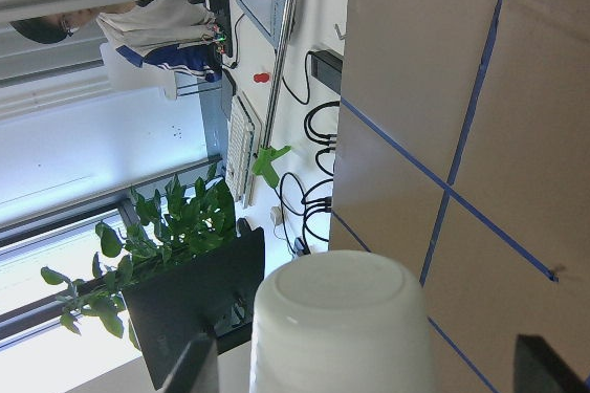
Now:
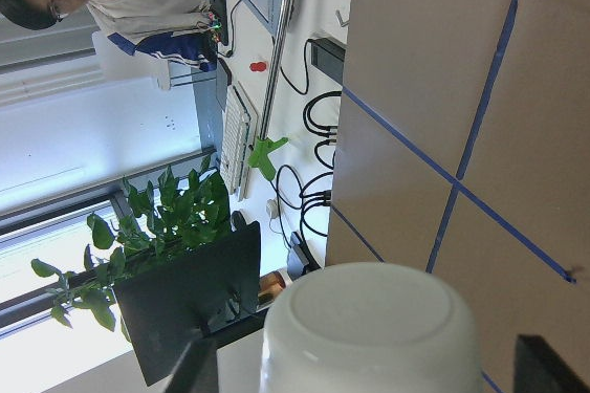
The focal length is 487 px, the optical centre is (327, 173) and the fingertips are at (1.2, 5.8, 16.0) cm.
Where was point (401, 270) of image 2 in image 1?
[369, 256]
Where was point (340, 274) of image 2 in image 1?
[318, 258]
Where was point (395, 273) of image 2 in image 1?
[363, 257]
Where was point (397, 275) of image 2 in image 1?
[365, 259]
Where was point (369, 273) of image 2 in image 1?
[342, 257]
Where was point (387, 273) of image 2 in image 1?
[356, 257]
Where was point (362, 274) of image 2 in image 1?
[336, 258]
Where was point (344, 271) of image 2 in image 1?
[322, 257]
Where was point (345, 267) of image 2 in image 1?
[324, 254]
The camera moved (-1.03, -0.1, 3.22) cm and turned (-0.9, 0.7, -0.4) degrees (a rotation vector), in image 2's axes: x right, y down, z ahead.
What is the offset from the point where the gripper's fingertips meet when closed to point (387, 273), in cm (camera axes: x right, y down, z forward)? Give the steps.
Match in image 1: (356, 257)
Lens distortion: small
Corrected for the turn = (356, 257) rotated by (0.9, -0.7, 0.4) degrees = (349, 249)
Disparity in x = 349 - 387 = -38 px
Pixels from centre = 349 - 327 = 22 px
Depth = (focal length · move right - pixels from centre · move ahead) / disparity = (487 · (-1.03) - 22 · 3.22) / (-38) = (-501.61 - 70.84) / (-38) = -572.45 / (-38) = 15.1 cm
Right of the camera = (x - centre x) · depth / focal length = (387 - 327) · 15.1 / 487 = 1.9 cm
Down from the camera = (y - centre y) · depth / focal length = (273 - 173) · 15.1 / 487 = 3.1 cm
From the fingertips = (right, down, depth) - fingertips = (1.9, 3.1, 15.1) - (1.2, 5.8, 16.0) = (0.7, -2.7, -0.9) cm
Is that point where the fingertips would close? no
